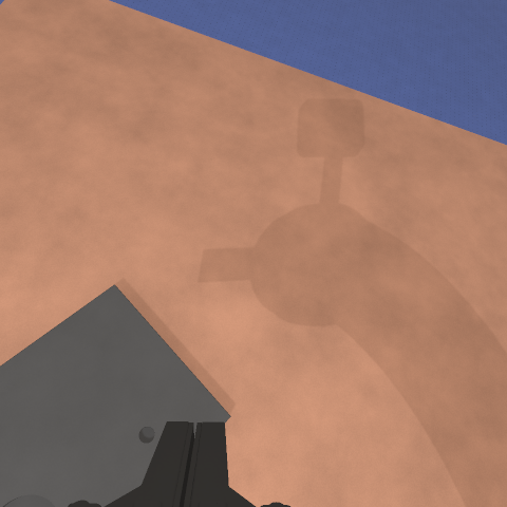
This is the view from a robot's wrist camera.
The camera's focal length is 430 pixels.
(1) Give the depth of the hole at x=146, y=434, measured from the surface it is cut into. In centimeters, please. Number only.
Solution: 0.4
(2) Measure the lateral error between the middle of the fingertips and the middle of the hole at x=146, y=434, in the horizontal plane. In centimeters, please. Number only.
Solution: 1.8
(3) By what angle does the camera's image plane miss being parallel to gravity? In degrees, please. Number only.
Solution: 60
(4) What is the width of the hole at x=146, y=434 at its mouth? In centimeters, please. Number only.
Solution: 1.0
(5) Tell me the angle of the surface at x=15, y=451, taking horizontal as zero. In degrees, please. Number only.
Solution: 0
